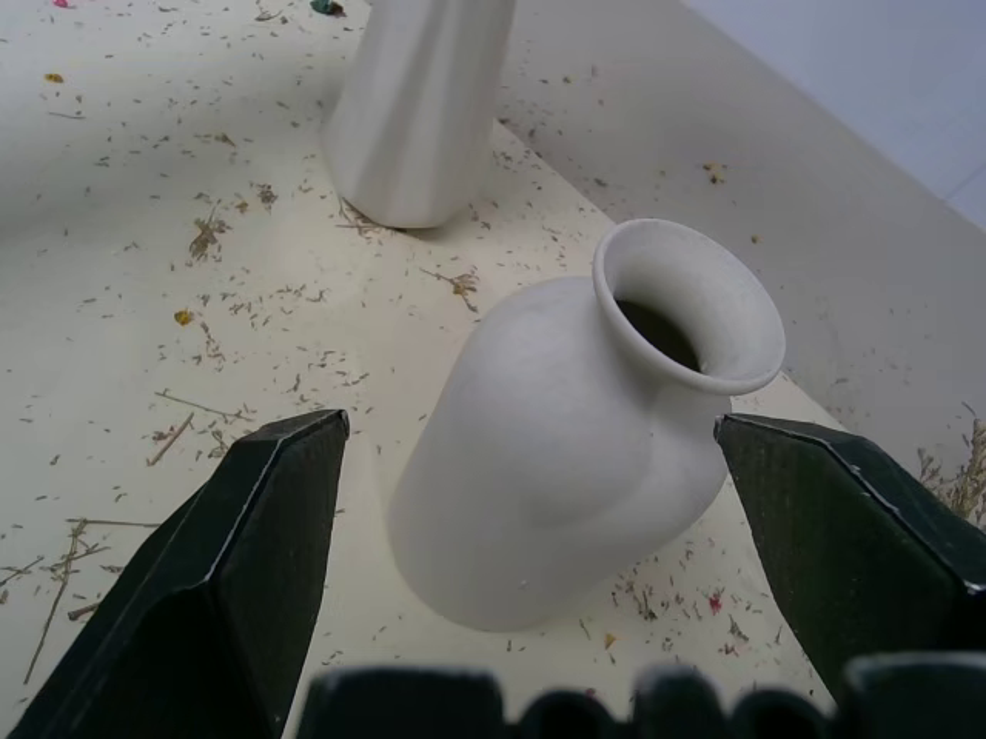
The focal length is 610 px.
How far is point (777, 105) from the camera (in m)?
0.559
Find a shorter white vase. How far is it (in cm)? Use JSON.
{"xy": [576, 447], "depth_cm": 12.7}
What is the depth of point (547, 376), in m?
0.131
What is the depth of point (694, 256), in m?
0.138
